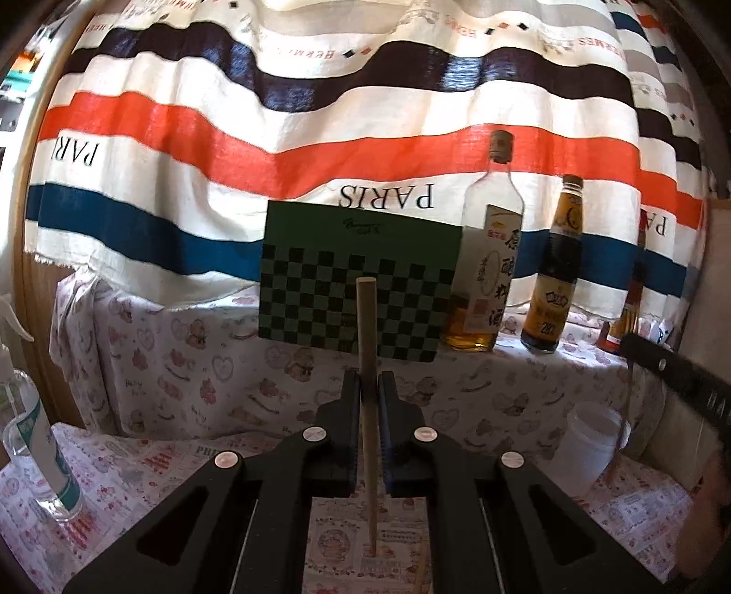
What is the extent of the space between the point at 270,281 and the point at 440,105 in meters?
0.301

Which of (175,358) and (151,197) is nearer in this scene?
(151,197)

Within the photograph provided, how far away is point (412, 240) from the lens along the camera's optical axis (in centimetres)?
23.9

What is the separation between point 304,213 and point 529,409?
13.81 inches

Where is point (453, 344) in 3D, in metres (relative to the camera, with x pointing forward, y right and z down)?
(0.309, 0.100, 0.053)

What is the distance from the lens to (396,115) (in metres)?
0.284

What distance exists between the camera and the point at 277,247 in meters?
0.242

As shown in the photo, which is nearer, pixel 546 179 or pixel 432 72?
pixel 432 72

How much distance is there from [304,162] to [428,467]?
1.073 feet

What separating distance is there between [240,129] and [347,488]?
0.372 meters

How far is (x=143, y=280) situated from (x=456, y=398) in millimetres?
396

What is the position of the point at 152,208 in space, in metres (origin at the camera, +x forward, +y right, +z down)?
(0.263, -0.258, -0.110)

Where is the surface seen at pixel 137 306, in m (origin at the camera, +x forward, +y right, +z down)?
(0.285, -0.297, 0.009)

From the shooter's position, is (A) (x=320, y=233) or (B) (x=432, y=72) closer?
(A) (x=320, y=233)

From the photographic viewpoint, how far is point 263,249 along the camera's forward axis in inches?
9.59

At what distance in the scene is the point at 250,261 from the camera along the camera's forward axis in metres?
0.323

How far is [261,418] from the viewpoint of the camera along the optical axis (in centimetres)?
30.6

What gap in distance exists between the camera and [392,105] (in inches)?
10.80

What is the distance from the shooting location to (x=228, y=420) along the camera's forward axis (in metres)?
0.303

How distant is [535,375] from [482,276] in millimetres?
145

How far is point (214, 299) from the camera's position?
323 mm
